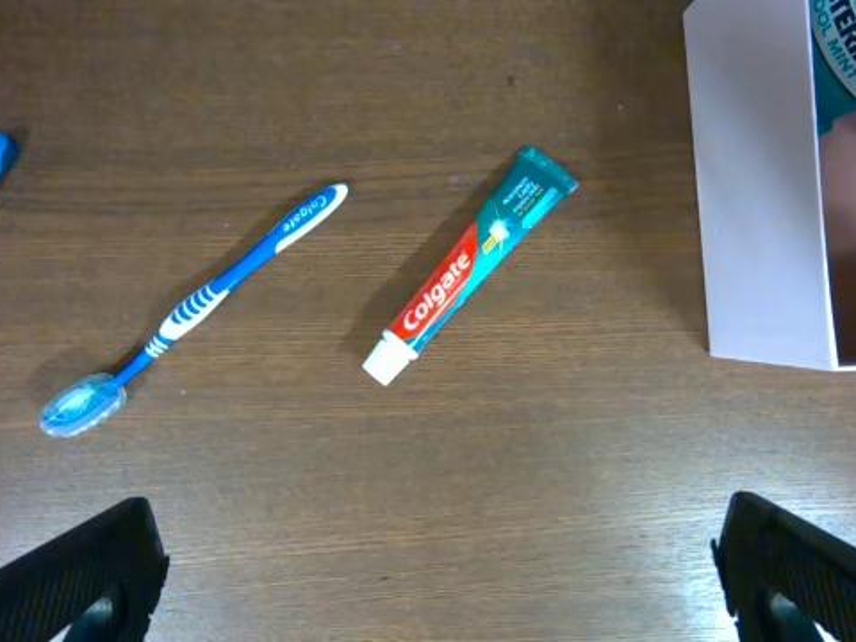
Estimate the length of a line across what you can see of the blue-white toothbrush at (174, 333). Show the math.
True size ≈ 18.4 cm
Endpoints: (48, 434), (343, 201)
Apparent size = sqrt((343 - 48)^2 + (434 - 201)^2) = 376 px
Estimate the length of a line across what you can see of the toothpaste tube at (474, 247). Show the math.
True size ≈ 14.4 cm
Endpoints: (364, 365), (555, 163)
Apparent size = sqrt((555 - 364)^2 + (365 - 163)^2) = 278 px
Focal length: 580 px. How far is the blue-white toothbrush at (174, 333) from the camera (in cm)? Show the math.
Distance = focal length * true size / apparent size = 580 * 18.4 / 376 = 28.4 cm
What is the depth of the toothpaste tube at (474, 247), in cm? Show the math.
Distance = focal length * true size / apparent size = 580 * 14.4 / 278 = 30.0 cm
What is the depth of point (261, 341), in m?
0.30
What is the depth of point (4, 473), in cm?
29.0
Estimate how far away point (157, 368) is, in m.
0.29
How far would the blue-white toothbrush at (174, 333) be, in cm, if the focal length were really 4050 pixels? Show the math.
Distance = focal length * true size / apparent size = 4050 * 18.4 / 376 = 198.2 cm
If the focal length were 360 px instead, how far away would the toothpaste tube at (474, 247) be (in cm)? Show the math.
Distance = focal length * true size / apparent size = 360 * 14.4 / 278 = 18.6 cm
